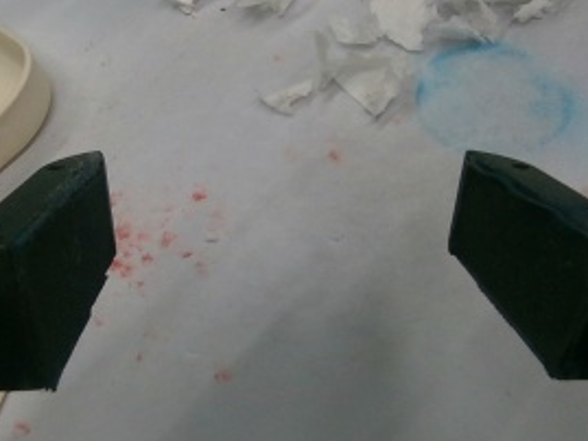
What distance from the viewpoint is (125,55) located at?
0.197 m

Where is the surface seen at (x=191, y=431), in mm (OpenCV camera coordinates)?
(-26, 53, 117)

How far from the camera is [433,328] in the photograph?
4.79 inches

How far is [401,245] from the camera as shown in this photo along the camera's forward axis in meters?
0.134

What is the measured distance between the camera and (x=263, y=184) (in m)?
0.151

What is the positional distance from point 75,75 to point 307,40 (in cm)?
10.1

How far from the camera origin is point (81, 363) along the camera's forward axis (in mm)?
130

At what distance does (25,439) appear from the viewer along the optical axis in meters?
0.122

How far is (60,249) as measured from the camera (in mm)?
78

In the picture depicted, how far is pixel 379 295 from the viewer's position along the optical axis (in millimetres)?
128

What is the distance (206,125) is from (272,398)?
97 millimetres

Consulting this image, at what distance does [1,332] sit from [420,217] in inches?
4.22

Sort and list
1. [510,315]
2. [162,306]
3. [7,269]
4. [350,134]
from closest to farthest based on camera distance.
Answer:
1. [7,269]
2. [510,315]
3. [162,306]
4. [350,134]

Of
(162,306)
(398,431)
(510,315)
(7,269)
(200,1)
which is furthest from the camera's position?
(200,1)

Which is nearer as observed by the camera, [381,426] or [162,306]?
[381,426]

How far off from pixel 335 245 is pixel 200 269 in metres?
0.040

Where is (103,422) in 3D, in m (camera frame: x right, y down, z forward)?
(-0.050, 0.053, 0.121)

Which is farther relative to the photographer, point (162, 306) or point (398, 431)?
point (162, 306)

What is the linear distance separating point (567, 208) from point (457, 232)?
2.5 centimetres

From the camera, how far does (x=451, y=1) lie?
173mm

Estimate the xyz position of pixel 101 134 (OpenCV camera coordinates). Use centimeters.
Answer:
(-7.4, -3.3, 17.5)

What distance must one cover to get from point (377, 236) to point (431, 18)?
0.301 feet

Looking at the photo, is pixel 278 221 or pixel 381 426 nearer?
pixel 381 426
